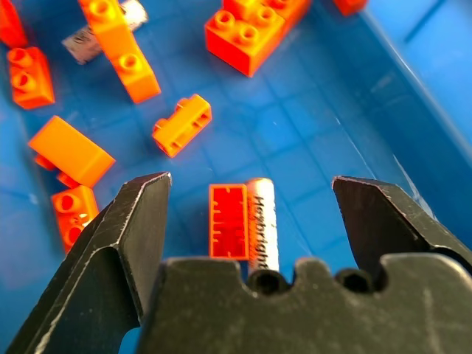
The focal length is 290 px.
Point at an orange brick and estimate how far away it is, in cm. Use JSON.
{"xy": [63, 147], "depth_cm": 13.3}
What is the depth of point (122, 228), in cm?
6.4
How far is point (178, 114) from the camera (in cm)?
14.2
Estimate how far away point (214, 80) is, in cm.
16.3
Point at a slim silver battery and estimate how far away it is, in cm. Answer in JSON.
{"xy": [82, 44], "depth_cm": 15.5}
